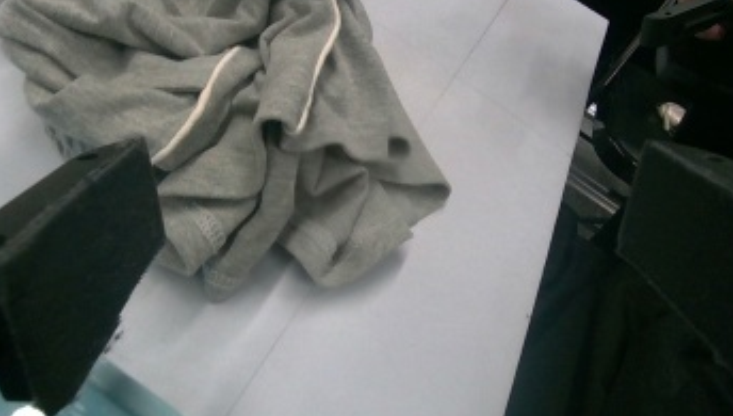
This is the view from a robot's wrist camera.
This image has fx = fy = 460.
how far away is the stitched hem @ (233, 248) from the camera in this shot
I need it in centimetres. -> ~18.5 cm.
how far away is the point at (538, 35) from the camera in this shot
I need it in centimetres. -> ~43.4 cm.
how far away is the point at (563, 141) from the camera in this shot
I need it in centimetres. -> ~35.8 cm.
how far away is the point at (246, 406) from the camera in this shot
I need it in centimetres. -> ~18.1 cm.
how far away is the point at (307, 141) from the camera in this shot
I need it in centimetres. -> ~18.7 cm.
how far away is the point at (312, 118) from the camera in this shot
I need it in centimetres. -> ~18.9 cm.
